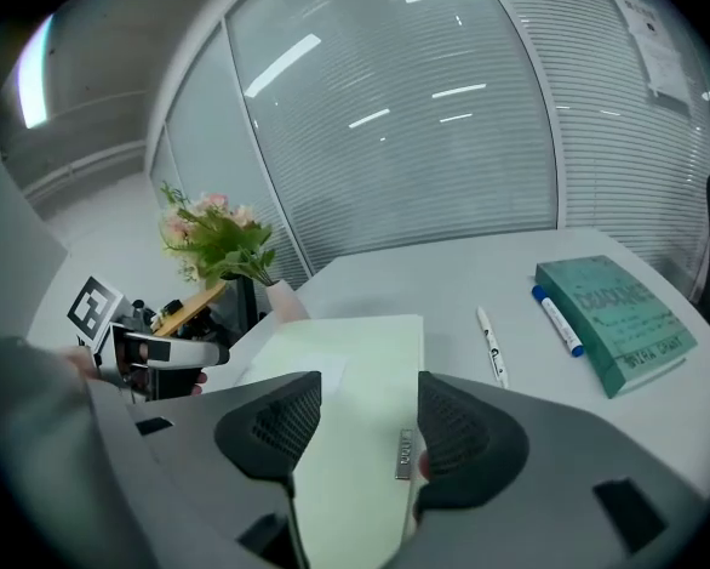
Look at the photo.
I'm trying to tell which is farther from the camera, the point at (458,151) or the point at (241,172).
The point at (241,172)
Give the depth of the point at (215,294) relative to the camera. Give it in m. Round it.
1.26 m
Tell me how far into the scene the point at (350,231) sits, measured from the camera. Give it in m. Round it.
0.77 m
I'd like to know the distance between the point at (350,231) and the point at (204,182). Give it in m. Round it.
1.21 m
